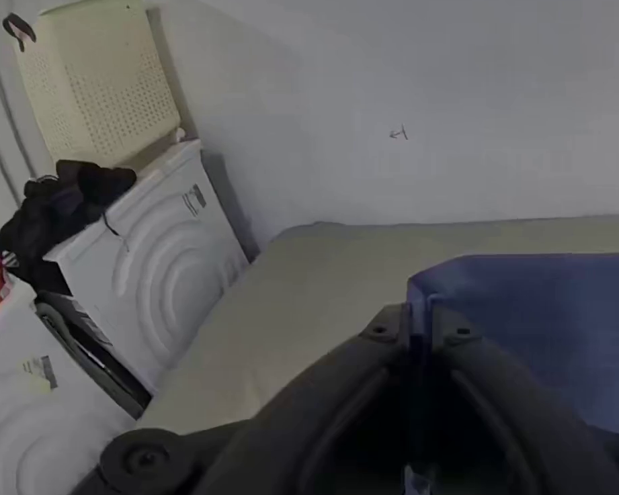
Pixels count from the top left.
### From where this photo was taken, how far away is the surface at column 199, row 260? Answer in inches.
44.8 in

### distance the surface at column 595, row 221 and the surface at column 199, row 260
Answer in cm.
111.1 cm

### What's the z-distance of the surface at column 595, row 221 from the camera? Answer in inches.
30.8 in

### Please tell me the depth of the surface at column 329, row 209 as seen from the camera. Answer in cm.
120.7 cm

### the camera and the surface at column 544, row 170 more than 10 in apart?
yes

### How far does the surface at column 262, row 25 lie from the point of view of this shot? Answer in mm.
910 mm

